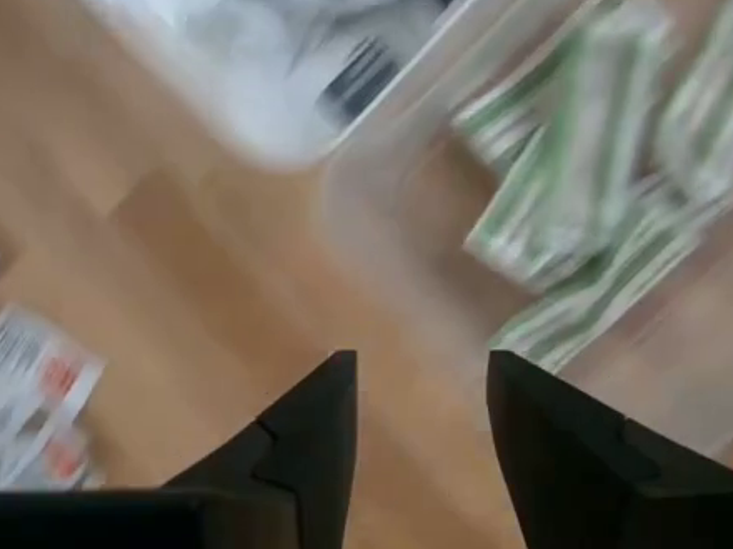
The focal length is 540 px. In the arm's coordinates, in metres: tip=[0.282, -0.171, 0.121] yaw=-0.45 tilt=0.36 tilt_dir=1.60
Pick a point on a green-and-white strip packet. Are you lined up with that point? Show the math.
Green-and-white strip packet: at (718, 108)
Going straight down, the gripper lands at: (454, 309)
Gap right in the picture: about 0.099 m
Gap up in the picture: about 0.080 m
Picture right, in the arm's axes = (cos(yaw), sin(yaw)) = (cos(-0.45), sin(-0.45)) = (0.900, -0.435)
Picture up, in the arm's axes = (-sin(yaw), cos(yaw)) = (0.435, 0.900)
Move = gap right * picture right + gap up * picture up = 0.099 * (0.900, -0.435) + 0.080 * (0.435, 0.900) = (0.124, 0.029) m
Goal = tip + move = (0.282, -0.171) + (0.124, 0.029) = (0.406, -0.142) m
Distance to move = sqrt(0.124^2 + 0.029^2) = 0.127 m
Lined up (within 0.02 m)? 0.127 >= 0.02, so no
